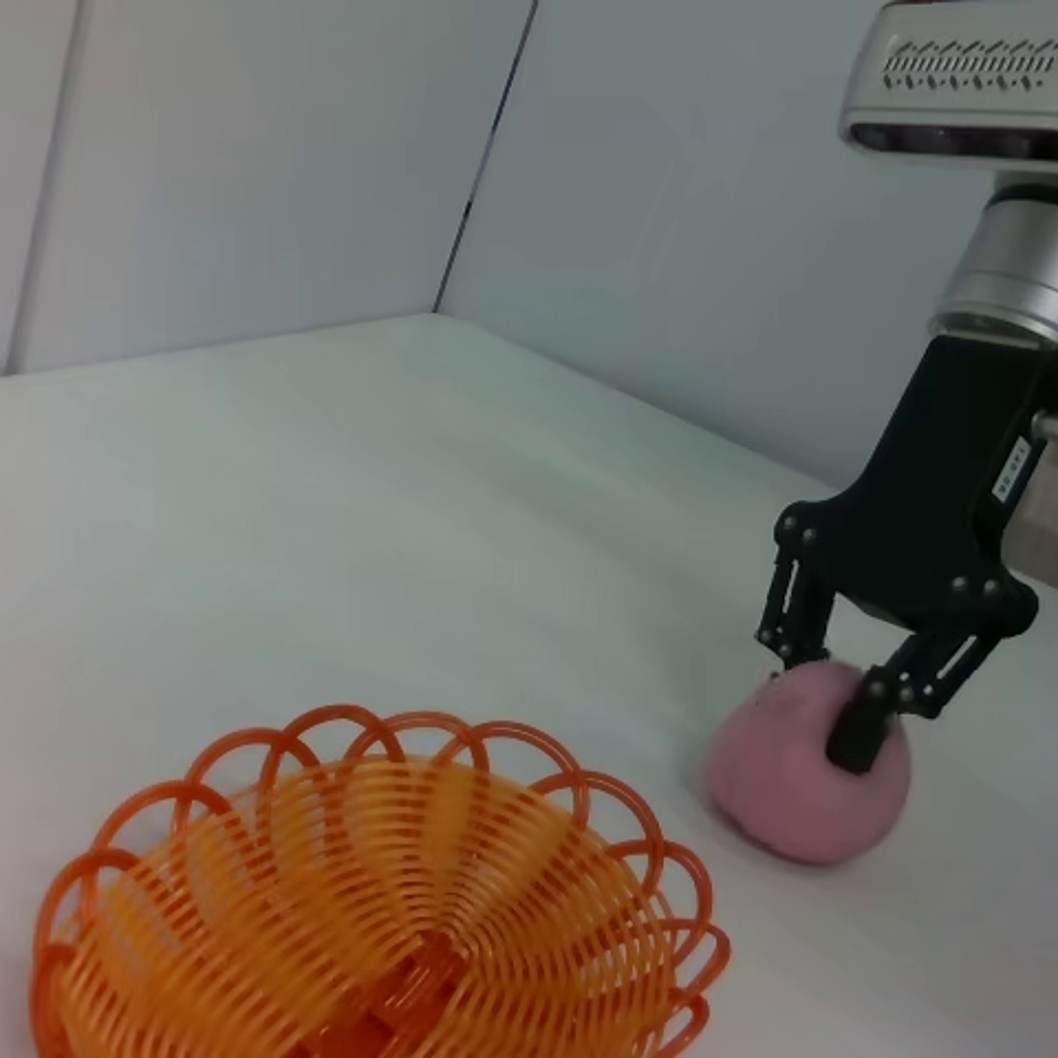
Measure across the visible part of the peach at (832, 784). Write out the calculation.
Real size ≈ 5.6 cm
Opposite edges: (748, 700), (883, 836)
Apparent size = √((883 - 748)² + (836 - 700)²) = 192 px
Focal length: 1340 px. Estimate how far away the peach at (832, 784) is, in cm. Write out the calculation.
Depth = focal length · real size / apparent size = 1340 · 5.6 / 192 = 39.1 cm
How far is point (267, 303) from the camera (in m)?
0.717
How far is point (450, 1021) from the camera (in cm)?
29.6
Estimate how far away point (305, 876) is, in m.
0.313
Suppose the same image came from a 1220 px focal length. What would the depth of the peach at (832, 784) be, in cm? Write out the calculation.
Depth = focal length · real size / apparent size = 1220 · 5.6 / 192 = 35.6 cm
